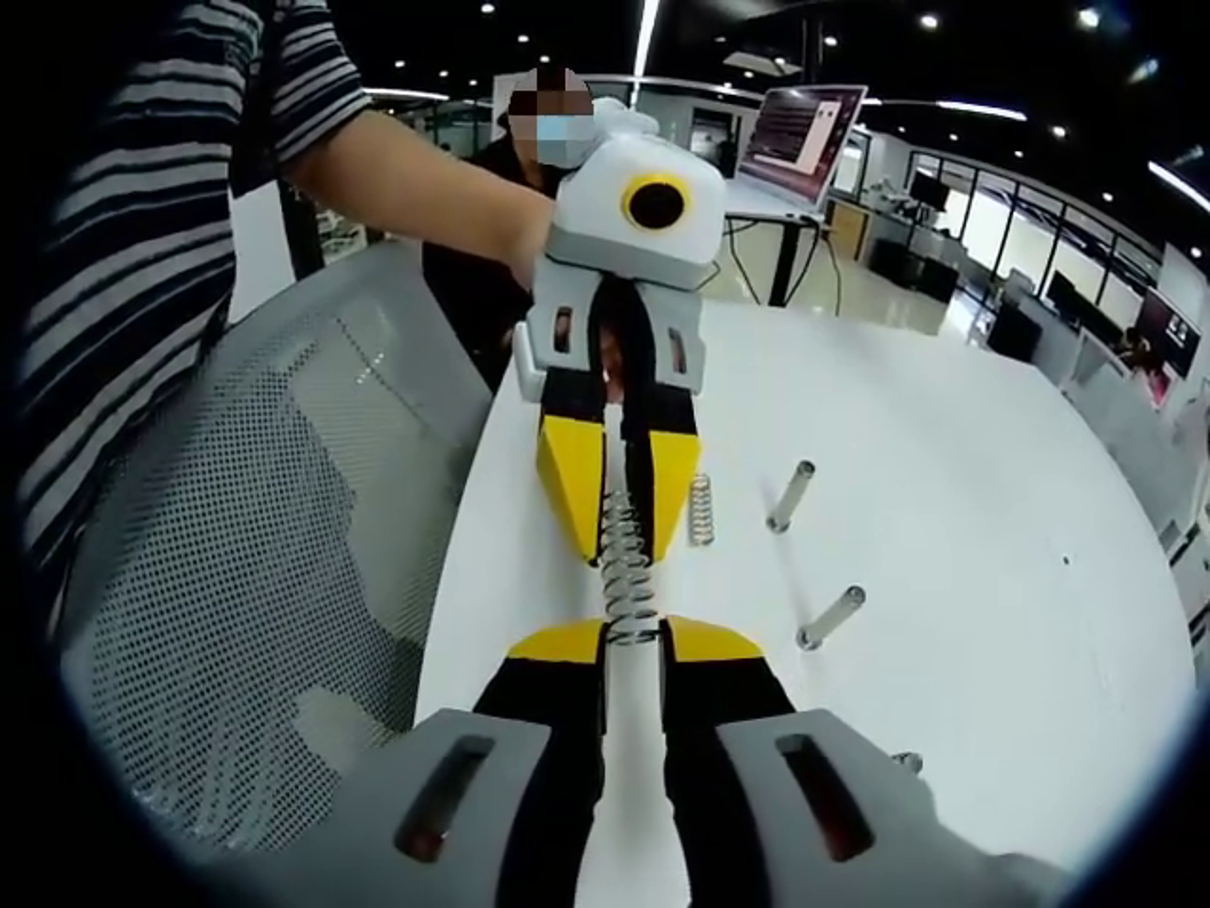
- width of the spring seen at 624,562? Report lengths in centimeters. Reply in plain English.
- I'd put it at 1.6 centimeters.
